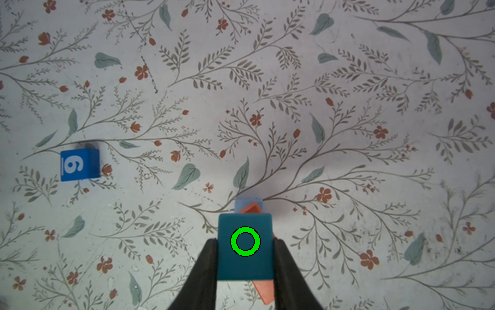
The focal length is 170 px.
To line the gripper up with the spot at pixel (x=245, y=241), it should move 1mm right and 9mm up.
